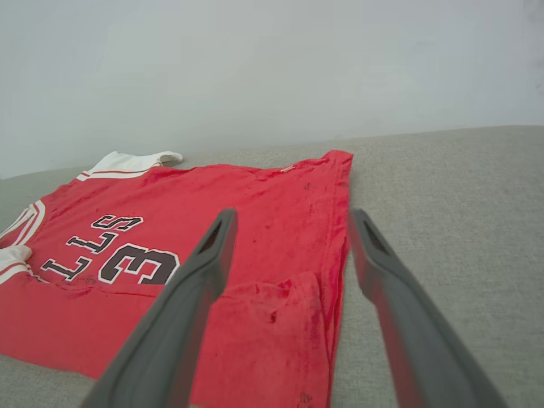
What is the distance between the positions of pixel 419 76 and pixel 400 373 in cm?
53.0

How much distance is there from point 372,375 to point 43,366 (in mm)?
242

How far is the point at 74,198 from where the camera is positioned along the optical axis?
1.307ft

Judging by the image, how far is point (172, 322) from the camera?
0.066 metres

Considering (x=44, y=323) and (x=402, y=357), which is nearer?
(x=402, y=357)

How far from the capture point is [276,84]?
20.36 inches

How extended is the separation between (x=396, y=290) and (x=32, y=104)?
2.878 ft

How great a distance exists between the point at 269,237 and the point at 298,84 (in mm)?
363

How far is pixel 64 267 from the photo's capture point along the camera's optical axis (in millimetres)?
290

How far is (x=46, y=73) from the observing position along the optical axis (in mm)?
593

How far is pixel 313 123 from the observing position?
55.4 centimetres

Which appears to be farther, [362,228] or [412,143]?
[412,143]

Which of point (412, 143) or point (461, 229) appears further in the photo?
point (412, 143)

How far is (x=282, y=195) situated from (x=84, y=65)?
1.805 feet

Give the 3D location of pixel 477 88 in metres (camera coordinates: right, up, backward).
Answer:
(0.360, 0.204, -0.453)

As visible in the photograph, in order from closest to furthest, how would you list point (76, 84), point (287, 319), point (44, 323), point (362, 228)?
point (362, 228) < point (287, 319) < point (44, 323) < point (76, 84)

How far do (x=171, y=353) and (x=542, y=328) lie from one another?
0.711 feet

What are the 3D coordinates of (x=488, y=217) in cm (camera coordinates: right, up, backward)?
(18.6, -1.1, -22.3)

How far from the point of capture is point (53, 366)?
0.210 metres

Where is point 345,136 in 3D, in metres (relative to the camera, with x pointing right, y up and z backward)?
(0.151, 0.139, -0.559)

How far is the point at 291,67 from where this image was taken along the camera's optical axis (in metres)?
0.492

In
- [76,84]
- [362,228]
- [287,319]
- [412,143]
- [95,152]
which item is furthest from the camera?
[95,152]

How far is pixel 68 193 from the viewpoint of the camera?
41.9 cm
